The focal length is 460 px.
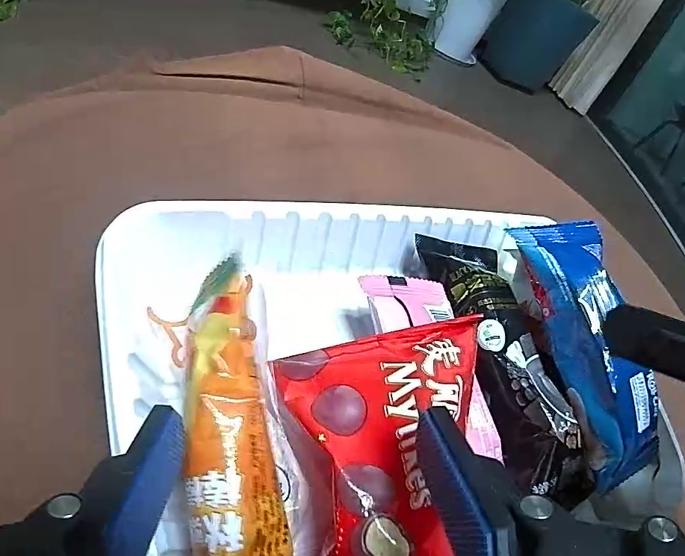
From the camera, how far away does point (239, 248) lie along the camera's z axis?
19.9cm

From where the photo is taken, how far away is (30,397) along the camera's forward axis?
0.167 meters

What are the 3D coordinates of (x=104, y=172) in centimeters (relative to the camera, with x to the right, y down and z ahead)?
(-14.6, -6.7, 25.5)

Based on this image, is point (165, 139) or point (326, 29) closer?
point (165, 139)

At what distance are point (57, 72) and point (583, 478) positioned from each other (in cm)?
138.5

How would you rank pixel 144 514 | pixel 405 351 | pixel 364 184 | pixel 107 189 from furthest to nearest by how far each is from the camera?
1. pixel 364 184
2. pixel 107 189
3. pixel 405 351
4. pixel 144 514

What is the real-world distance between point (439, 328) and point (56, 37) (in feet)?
4.959

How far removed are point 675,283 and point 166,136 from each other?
218.4cm

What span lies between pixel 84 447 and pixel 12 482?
3.8 cm

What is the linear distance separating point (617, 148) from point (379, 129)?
100.43 inches

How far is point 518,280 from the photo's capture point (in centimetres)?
22.4

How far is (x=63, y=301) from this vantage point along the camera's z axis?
20.0 centimetres

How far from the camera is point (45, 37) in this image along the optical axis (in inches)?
42.44

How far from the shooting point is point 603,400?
0.190m

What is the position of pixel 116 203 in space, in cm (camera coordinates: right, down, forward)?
(-13.1, -4.5, 24.5)

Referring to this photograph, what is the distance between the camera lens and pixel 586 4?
1796mm

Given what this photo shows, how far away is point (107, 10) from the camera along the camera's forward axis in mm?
1263

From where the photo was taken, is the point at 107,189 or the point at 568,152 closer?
the point at 107,189

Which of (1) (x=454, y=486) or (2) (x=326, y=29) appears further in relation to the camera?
(2) (x=326, y=29)

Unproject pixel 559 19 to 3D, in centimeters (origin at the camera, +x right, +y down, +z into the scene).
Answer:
(101.8, -117.9, 170.4)

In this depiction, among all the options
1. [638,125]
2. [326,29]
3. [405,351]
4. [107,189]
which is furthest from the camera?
[638,125]

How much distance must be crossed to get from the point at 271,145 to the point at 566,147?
6.612ft

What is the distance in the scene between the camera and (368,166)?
351 mm
